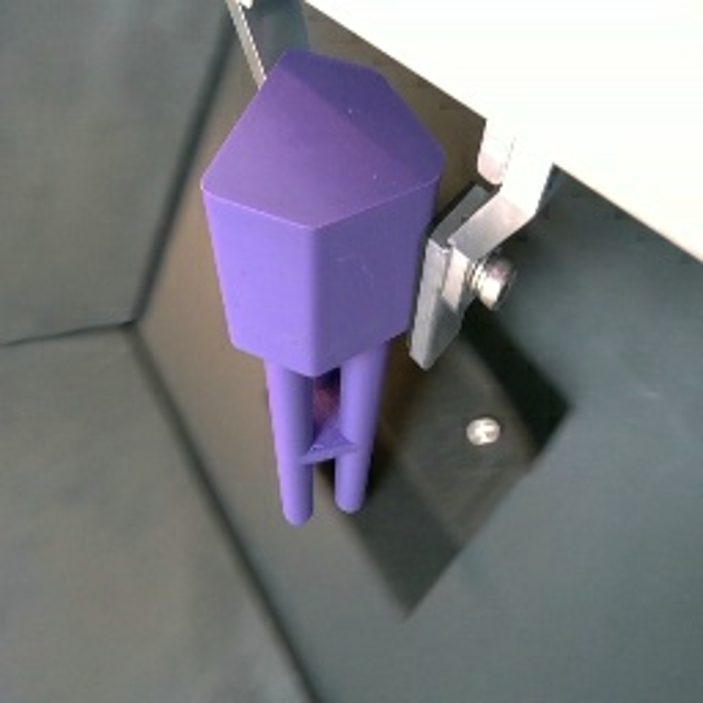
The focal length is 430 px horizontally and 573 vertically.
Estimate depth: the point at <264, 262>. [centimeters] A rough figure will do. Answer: It's roughly 11 centimeters from the lens.
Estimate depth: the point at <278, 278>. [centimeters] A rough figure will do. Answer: It's roughly 11 centimeters from the lens.
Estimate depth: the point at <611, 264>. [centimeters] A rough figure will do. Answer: It's roughly 18 centimeters from the lens.
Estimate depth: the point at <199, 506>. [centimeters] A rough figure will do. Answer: It's roughly 34 centimeters from the lens.
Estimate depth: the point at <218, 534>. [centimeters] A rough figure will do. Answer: It's roughly 33 centimeters from the lens.
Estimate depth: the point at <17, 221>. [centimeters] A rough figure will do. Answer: It's roughly 35 centimeters from the lens.
